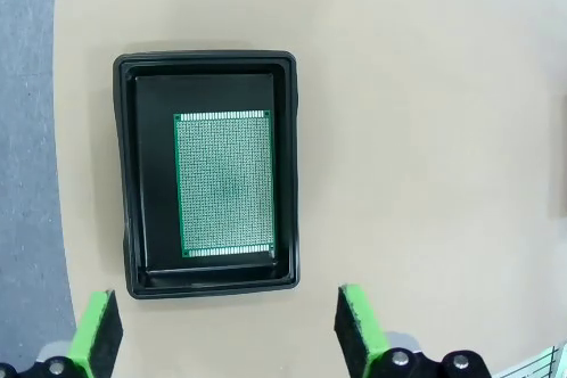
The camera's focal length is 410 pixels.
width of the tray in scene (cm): 13.2
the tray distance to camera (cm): 33.1
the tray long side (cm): 19.0
